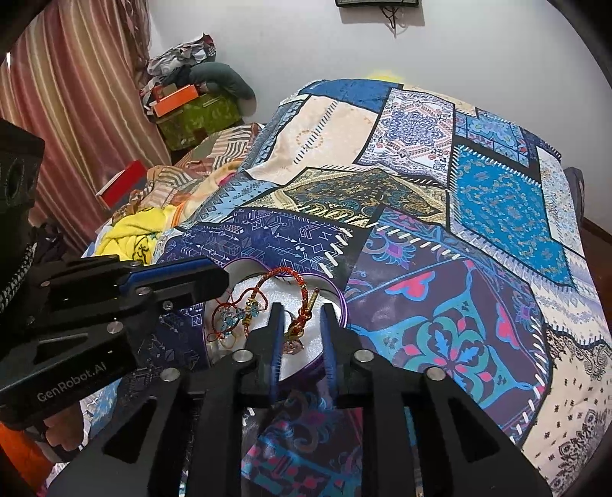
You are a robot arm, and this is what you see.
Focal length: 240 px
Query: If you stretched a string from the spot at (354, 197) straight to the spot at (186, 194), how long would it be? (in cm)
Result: 60.7 cm
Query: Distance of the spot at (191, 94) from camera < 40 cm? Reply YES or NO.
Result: NO
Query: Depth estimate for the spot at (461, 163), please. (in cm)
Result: 34.2 cm
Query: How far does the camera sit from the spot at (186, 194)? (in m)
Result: 0.674 m
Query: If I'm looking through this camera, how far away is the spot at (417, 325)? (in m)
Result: 0.139 m
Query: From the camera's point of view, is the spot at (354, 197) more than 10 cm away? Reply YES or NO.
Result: YES
